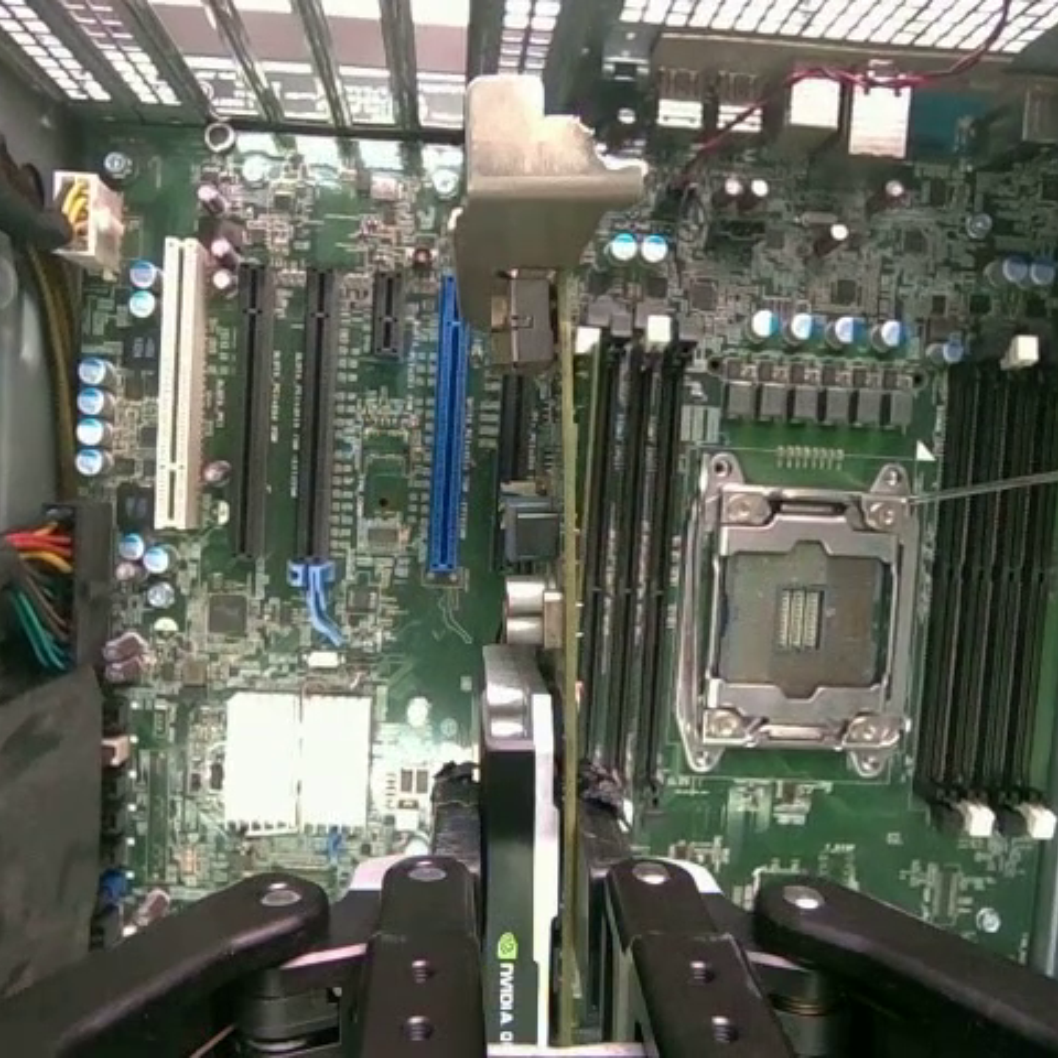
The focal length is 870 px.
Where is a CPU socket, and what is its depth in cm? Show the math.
Position in the image: (799, 574)
Edge pixels: (791, 747), (801, 490)
Span in the image = sqrt((801 - 791)^2 + (747 - 490)^2) = 257 px
Physical span: about 8.3 cm
Distance = focal length * physical span / span in the image = 870 * 8.3 / 257 = 28.1 cm
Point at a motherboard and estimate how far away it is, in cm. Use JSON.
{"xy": [807, 331], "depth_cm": 26.7}
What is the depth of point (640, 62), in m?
0.243
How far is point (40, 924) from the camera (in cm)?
22.0
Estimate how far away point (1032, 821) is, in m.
0.270
